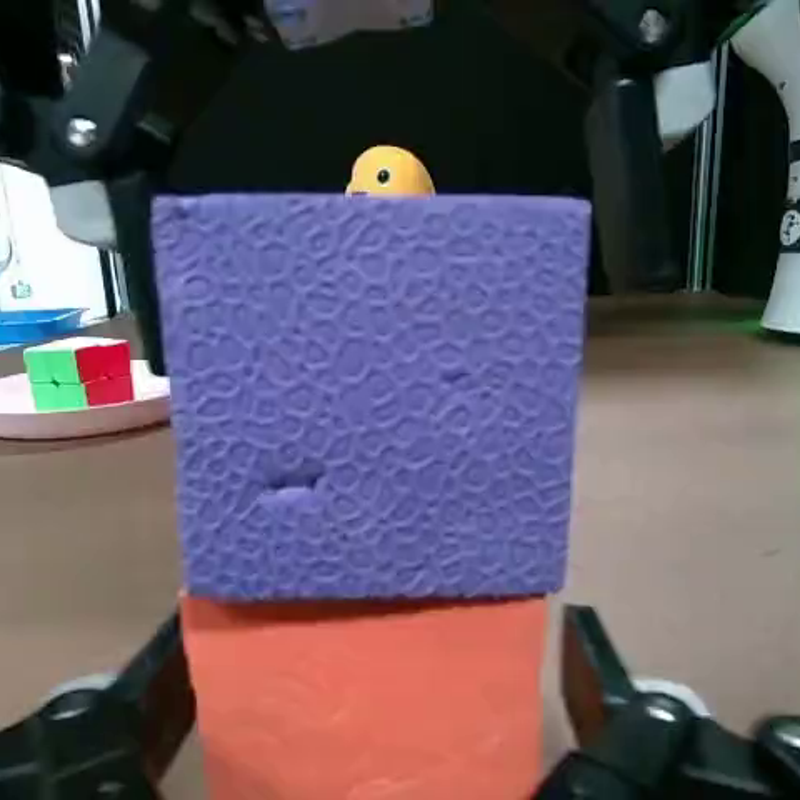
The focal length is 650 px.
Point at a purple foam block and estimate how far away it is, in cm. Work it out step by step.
Location: (374, 390)
Edge pixels: (172, 397), (574, 397)
Apparent size = 574 − 172 = 402 px
Physical size ≈ 6.0 cm
Depth = focal length × physical size ÷ apparent size = 650 × 6.0 ÷ 402 = 9.7 cm
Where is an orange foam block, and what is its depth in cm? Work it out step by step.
Location: (367, 699)
Edge pixels: (196, 697), (541, 700)
Apparent size = √((541 − 196)² + (700 − 697)²) = 345 px
Physical size ≈ 5.8 cm
Depth = focal length × physical size ÷ apparent size = 650 × 5.8 ÷ 345 = 10.9 cm
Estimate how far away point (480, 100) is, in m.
1.24
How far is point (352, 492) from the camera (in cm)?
9.8
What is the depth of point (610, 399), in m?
0.48
